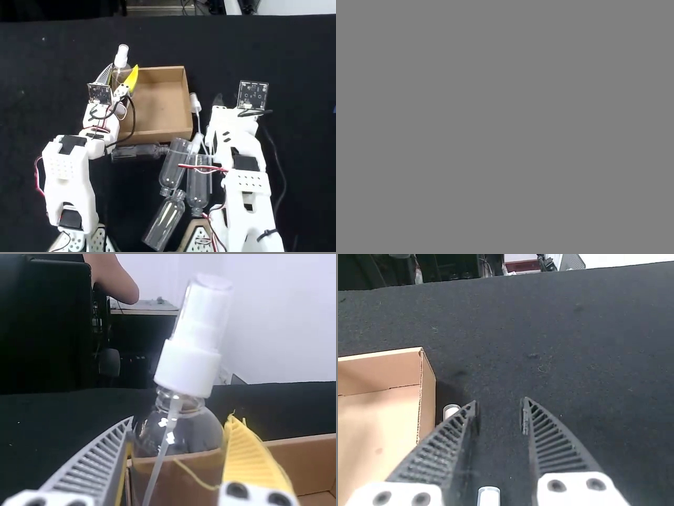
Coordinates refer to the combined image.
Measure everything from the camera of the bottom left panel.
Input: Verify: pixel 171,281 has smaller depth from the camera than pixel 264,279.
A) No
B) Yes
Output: A) No
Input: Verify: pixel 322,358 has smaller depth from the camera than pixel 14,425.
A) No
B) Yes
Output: A) No
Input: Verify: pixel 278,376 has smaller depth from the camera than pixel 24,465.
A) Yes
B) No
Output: B) No
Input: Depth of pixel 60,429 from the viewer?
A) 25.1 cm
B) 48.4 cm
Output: A) 25.1 cm
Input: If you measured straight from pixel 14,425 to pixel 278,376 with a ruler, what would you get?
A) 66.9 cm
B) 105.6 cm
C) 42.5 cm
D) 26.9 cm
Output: B) 105.6 cm
